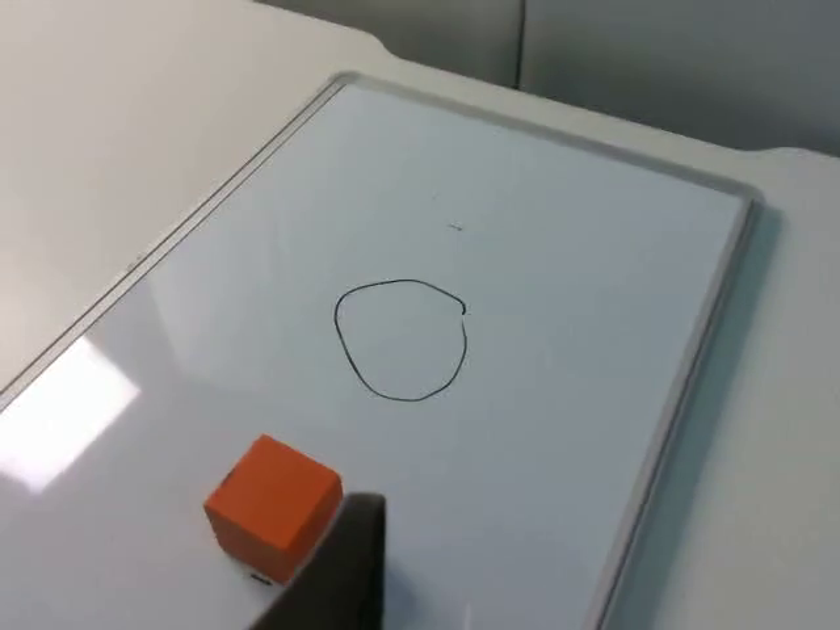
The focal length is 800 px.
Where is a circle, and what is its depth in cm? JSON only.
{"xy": [399, 339], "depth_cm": 52.9}
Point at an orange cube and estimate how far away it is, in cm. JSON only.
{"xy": [272, 500], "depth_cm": 39.3}
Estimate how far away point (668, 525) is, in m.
0.449
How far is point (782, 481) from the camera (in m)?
0.467
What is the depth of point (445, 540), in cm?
43.9
